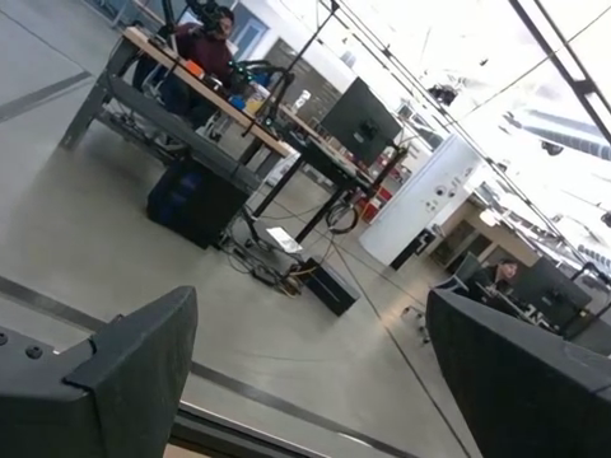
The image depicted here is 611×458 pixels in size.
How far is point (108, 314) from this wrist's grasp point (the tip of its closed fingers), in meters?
1.506

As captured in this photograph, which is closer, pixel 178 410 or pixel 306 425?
pixel 178 410

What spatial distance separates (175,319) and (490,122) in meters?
4.679

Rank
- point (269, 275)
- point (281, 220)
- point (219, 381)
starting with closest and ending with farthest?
point (219, 381), point (269, 275), point (281, 220)

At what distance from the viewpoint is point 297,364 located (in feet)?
6.589

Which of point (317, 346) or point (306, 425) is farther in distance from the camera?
point (317, 346)

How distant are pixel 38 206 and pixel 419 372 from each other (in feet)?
8.589

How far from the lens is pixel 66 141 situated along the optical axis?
6.807ft

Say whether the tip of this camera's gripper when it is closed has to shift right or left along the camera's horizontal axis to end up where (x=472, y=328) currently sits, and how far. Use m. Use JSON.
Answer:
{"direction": "right", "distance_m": 0.033}

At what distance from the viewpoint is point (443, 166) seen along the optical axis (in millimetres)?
4107

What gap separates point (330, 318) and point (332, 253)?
112.9 cm

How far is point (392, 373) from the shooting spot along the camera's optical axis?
2.679 metres

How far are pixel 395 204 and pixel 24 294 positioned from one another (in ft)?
11.484

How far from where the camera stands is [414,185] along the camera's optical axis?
13.618 feet

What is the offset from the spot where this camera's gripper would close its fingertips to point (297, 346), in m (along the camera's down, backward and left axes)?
(0.592, -2.027, 0.048)

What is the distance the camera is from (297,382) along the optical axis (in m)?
1.885

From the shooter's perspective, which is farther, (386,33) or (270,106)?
(386,33)

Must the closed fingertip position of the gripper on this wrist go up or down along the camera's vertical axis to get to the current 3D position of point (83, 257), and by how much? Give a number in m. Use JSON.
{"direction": "down", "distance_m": 0.092}

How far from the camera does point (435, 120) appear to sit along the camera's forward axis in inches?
164.55

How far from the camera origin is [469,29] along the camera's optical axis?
3908 millimetres

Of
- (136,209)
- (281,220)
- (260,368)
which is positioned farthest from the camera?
(281,220)

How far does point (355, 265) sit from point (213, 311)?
2288 mm

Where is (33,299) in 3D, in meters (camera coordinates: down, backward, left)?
(0.225, -1.242, 0.864)

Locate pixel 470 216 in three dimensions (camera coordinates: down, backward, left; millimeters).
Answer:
(-127, -4544, -1758)

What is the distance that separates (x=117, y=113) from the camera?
2365mm

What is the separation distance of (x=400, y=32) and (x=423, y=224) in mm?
1868

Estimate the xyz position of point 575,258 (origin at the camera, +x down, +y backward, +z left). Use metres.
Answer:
(0.302, -4.295, -2.701)
